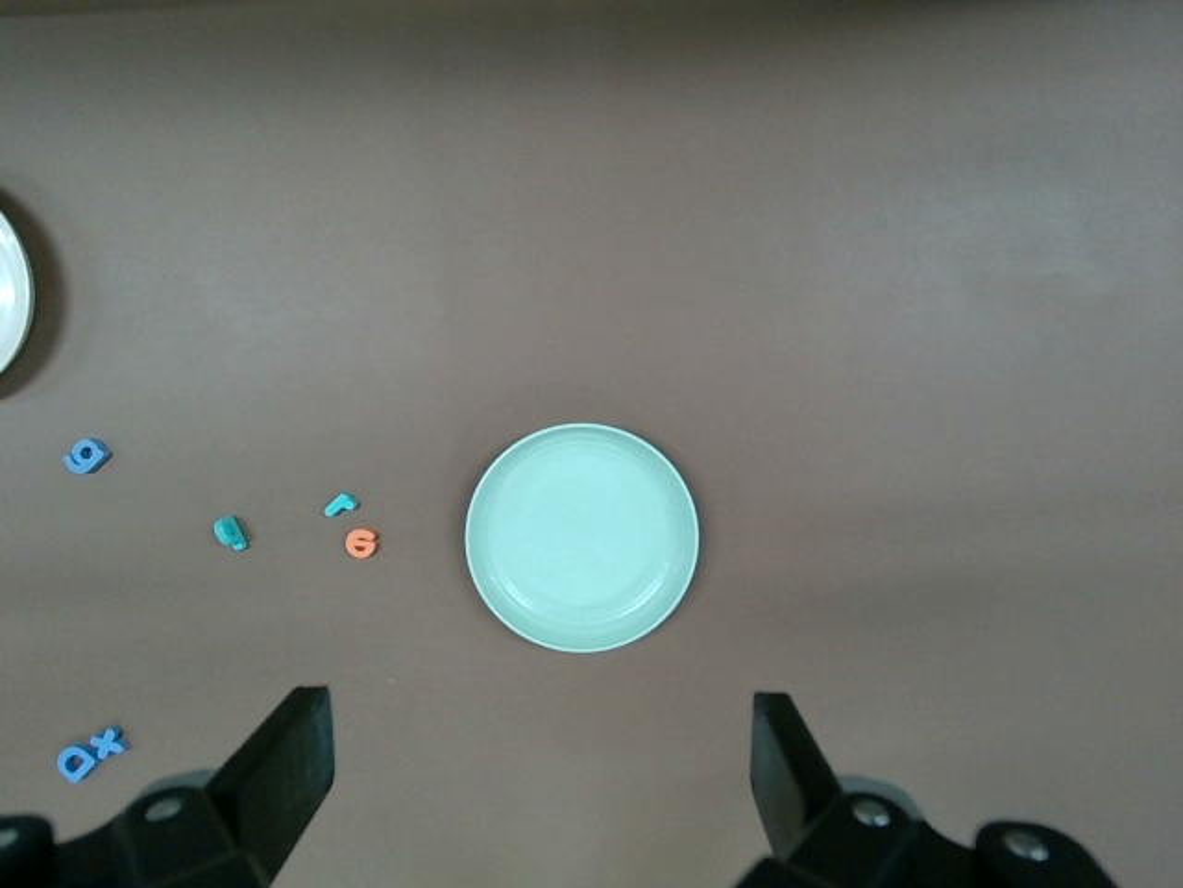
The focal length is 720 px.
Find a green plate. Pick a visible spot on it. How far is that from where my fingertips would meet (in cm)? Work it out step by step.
Where the fingertips would meet: pixel (548, 707), depth ≈ 16.4 cm
Green plate: pixel (583, 535), depth ≈ 62.9 cm
Ahead = object depth − fingertip depth = 62.9 − 16.4 = 46.5 cm
Right of the fingertips ≈ 0.0 cm
Down from the fingertips ≈ 1.8 cm
Straight-line distance = √(ahead² + right² + down²) = √(46.5² + 0.0² + 1.8²) = 46.5 cm
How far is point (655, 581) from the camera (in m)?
0.630
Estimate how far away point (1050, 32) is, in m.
0.588
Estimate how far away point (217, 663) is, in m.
0.644
